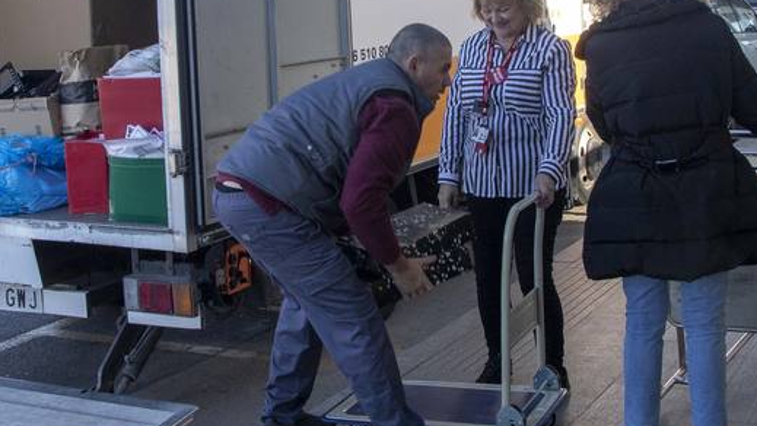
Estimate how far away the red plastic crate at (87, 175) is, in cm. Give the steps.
Edges: (86, 136), (88, 215)
Actual size ~ 34.5 cm
Size in pixels = sqrt((88 - 86)**2 + (215 - 136)**2) = 79 px
Focal length ~ 1320 px
Distance from the camera = focal length * actual size / size in pixels = 1320 * 34.5 / 79 = 576.5 cm
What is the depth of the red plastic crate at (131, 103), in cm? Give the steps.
Edges: (99, 107), (163, 107)
Actual size ~ 27.4 cm
Size in pixels = 163 - 99 = 64 px
Distance from the camera = focal length * actual size / size in pixels = 1320 * 27.4 / 64 = 565.1 cm
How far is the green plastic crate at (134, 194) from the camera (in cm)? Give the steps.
Edges: (137, 156), (137, 224)
Actual size ~ 28.2 cm
Size in pixels = 224 - 156 = 68 px
Distance from the camera = focal length * actual size / size in pixels = 1320 * 28.2 / 68 = 547.4 cm
